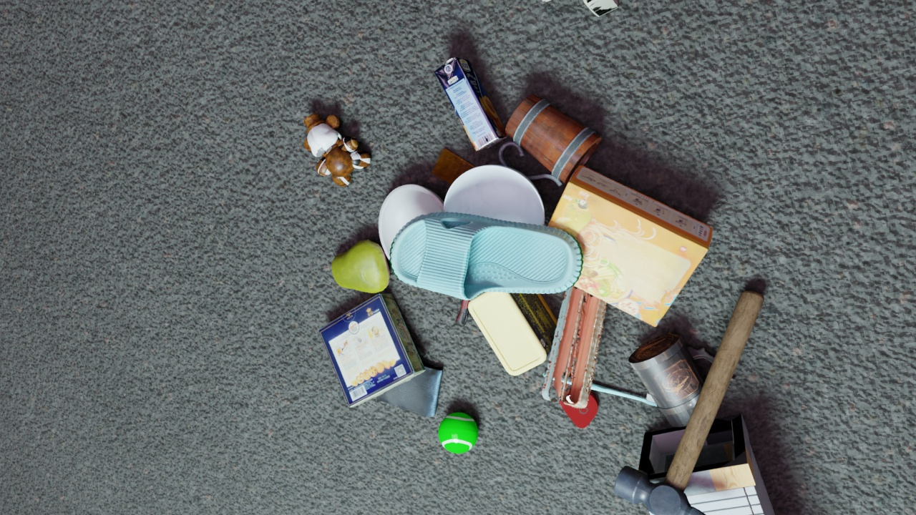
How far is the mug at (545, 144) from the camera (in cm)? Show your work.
Opposite edges: (510, 117), (584, 164)
Actual span parallel to the image plane ≈ 12.3 cm
Span in the image = √((584 − 510)² + (164 − 117)²) = 88 px
Focal length ≈ 660 px
Distance from the camera = focal length × actual span / span in the image = 660 × 12.3 / 88 = 92.3 cm
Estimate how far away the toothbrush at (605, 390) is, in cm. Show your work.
Opposite edges: (543, 386), (656, 403)
Actual span parallel to the image plane ≈ 17.3 cm
Span in the image = √((656 − 543)² + (403 − 386)²) = 114 px
Distance from the camera = focal length × actual span / span in the image = 660 × 17.3 / 114 = 100.2 cm
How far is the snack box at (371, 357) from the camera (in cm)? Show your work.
Opposite edges: (352, 308), (388, 390)
Actual span parallel to the image plane ≈ 14.8 cm
Span in the image = √((388 − 352)² + (390 − 308)²) = 90 px
Distance from the camera = focal length × actual span / span in the image = 660 × 14.8 / 90 = 108.5 cm
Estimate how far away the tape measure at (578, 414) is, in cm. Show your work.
Opposite edges: (562, 409), (597, 400)
Actual span parallel to the image plane ≈ 5.6 cm
Span in the image = √((597 − 562)² + (409 − 400)²) = 36 px
Distance from the camera = focal length × actual span / span in the image = 660 × 5.6 / 36 = 102.7 cm
